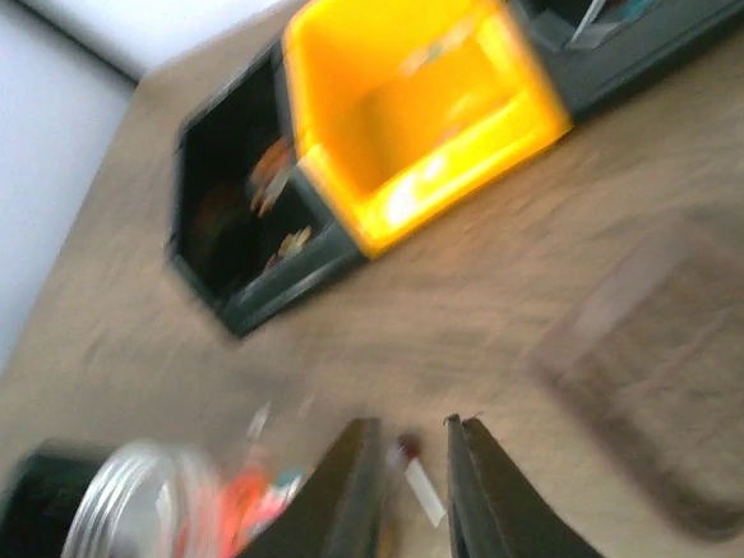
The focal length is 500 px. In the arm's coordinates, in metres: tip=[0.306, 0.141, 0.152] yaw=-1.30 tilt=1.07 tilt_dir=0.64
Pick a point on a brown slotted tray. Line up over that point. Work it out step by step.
Brown slotted tray: at (684, 360)
Where the gripper would land: (607, 500)
Error right in the picture ≈ 0.040 m
Error up in the picture ≈ 0.049 m
Picture right, in the arm's axes = (cos(yaw), sin(yaw)) = (cos(-1.30), sin(-1.30)) = (0.267, -0.964)
Picture up, in the arm's axes = (-sin(yaw), cos(yaw)) = (0.964, 0.267)
Move = error right × picture right + error up × picture up = 0.040 × (0.267, -0.964) + 0.049 × (0.964, 0.267) = (0.058, -0.025) m
Target = tip + move = (0.306, 0.141) + (0.058, -0.025) = (0.364, 0.116) m
Length of the move = √(0.058² + (-0.025)²) = 0.063 m
Lined up before moving (within 0.02 m)? 0.063 ≥ 0.02, so no
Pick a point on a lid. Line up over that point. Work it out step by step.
Lid: at (146, 520)
Where the gripper would land: (607, 500)
Error right in the picture ≈ -0.172 m
Error up in the picture ≈ -0.008 m
Picture right, in the arm's axes = (cos(yaw), sin(yaw)) = (cos(-1.30), sin(-1.30)) = (0.267, -0.964)
Picture up, in the arm's axes = (-sin(yaw), cos(yaw)) = (0.964, 0.267)
Move = error right × picture right + error up × picture up = -0.172 × (0.267, -0.964) + (-0.008) × (0.964, 0.267) = (-0.054, 0.164) m
Target = tip + move = (0.306, 0.141) + (-0.054, 0.164) = (0.252, 0.305) m
Length of the move = √((-0.054)² + 0.164²) = 0.173 m
Lined up before moving (within 0.02 m)? 0.173 ≥ 0.02, so no
